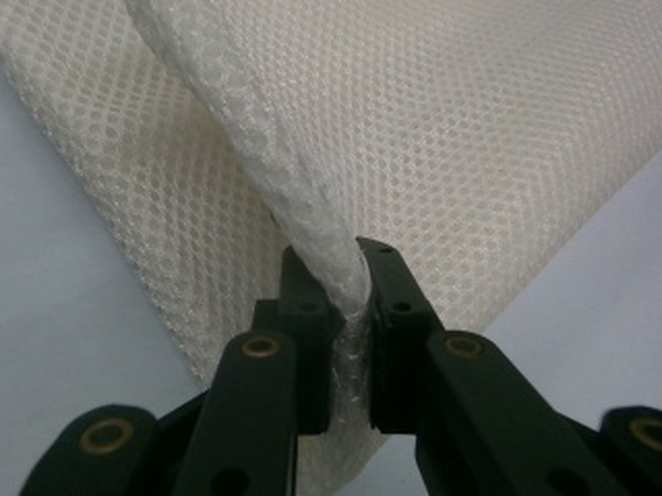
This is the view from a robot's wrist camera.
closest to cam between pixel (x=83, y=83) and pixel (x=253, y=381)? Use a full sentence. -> Comparing how far pixel (x=83, y=83) and pixel (x=253, y=381) are from the camera, the nearer is pixel (x=253, y=381).
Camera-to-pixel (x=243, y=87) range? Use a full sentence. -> The distance between the lens and pixel (x=243, y=87) is 3.3 in.
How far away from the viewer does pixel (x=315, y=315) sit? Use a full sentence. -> The range from the camera to pixel (x=315, y=315) is 3.0 in.
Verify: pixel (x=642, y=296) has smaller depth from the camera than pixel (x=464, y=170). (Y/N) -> N.
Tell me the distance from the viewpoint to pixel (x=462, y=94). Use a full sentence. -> From the lens, pixel (x=462, y=94) is about 7.0 in away.
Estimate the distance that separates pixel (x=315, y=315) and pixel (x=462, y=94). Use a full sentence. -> Pixel (x=315, y=315) and pixel (x=462, y=94) are 5.3 in apart.
